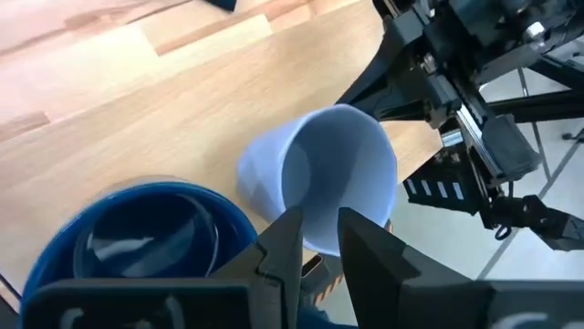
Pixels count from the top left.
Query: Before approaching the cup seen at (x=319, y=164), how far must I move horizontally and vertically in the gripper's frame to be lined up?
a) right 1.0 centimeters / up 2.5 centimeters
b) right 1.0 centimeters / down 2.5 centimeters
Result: b
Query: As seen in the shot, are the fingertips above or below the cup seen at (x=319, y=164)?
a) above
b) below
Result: b
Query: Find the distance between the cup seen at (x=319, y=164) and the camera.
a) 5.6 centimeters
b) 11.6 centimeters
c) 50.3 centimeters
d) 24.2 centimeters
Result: d
